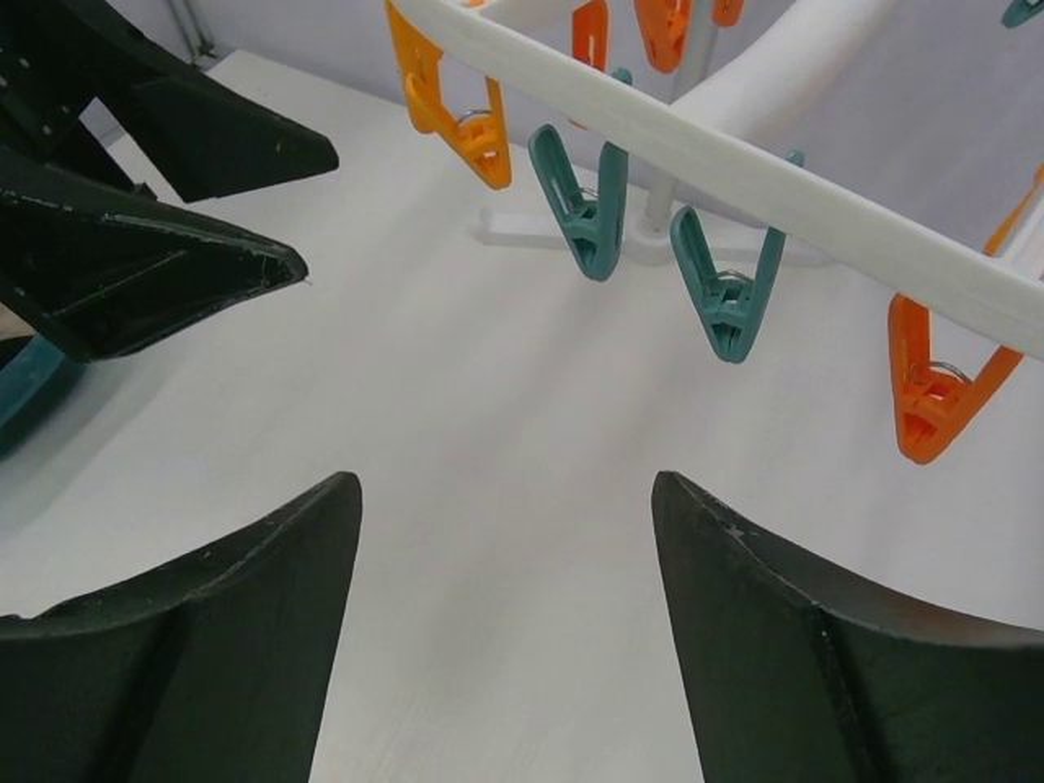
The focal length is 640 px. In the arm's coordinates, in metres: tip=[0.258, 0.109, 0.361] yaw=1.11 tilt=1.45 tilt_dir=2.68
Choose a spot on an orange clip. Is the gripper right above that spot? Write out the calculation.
Orange clip: pixel (477, 137)
Where the gripper would land: (505, 700)
Offset right in the image ≈ -0.013 m
Offset up in the image ≈ 0.147 m
Image right, in the arm's axes = (cos(yaw), sin(yaw)) = (cos(1.11), sin(1.11)) = (0.445, 0.896)
Image up, in the arm's axes = (-sin(yaw), cos(yaw)) = (-0.896, 0.445)
Move = offset right · image right + offset up · image up = -0.013 · (0.445, 0.896) + 0.147 · (-0.896, 0.445) = (-0.137, 0.054) m
New position = tip + move = (0.258, 0.109) + (-0.137, 0.054) = (0.121, 0.163) m
Distance to move = √((-0.137)² + 0.054²) = 0.147 m
Lined up (within 0.02 m)? 0.147 ≥ 0.02, so no
